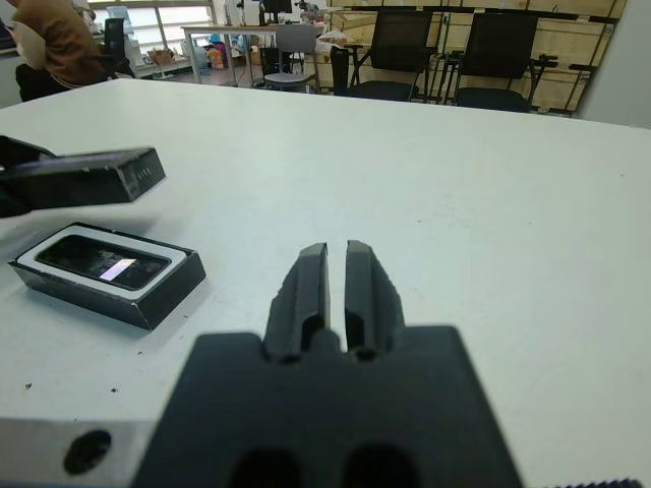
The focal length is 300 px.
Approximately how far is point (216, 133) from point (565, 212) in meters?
0.455

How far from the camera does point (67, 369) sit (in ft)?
0.493

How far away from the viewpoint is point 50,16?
155.1 cm

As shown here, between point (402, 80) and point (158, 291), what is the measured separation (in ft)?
9.263

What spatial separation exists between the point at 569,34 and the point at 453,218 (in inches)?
108.11

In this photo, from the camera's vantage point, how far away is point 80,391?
0.141 metres

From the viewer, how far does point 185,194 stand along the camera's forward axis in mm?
300

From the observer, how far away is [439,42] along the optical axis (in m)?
2.316

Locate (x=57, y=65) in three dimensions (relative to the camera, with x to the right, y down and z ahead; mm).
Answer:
(-1648, -1157, 1711)

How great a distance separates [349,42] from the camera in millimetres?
2477

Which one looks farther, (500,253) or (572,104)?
(572,104)

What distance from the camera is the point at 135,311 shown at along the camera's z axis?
6.37 inches

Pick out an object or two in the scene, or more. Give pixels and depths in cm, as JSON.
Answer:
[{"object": "person", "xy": [46, 40], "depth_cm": 160.2}]

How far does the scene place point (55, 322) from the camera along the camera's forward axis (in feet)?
0.568

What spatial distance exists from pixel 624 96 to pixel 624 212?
252.7cm

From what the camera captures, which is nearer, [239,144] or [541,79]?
[239,144]

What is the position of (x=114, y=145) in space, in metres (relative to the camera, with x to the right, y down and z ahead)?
(-0.306, -0.159, 0.414)

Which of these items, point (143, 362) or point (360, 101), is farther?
point (360, 101)
